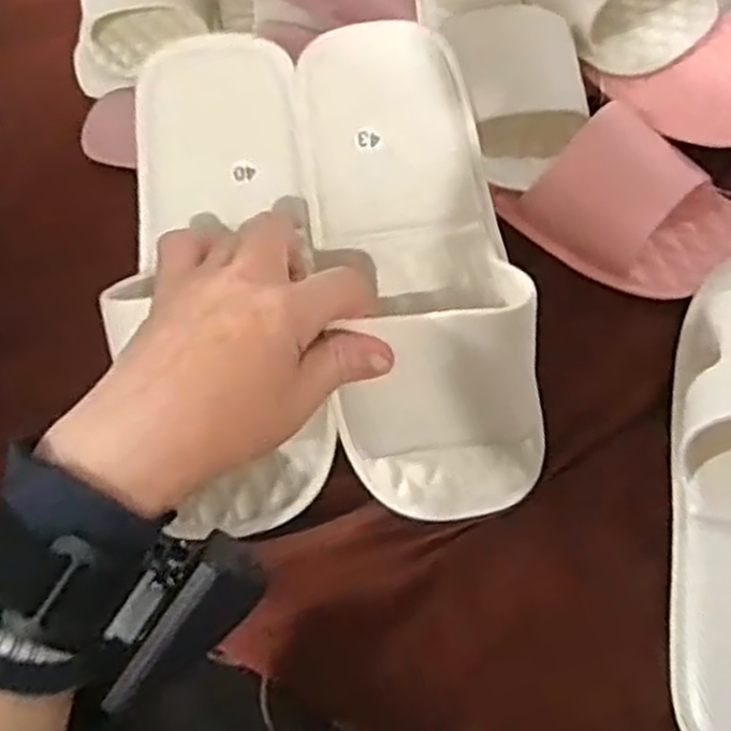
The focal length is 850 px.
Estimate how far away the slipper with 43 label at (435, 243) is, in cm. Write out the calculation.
Edges: (394, 22), (454, 521)
Actual size ≈ 23.1 cm
Size in pixels = sqrt((454 - 394)^2 + (521 - 22)^2) = 503 px
Depth = focal length * actual size / size in pixels = 850 * 23.1 / 503 = 39.0 cm
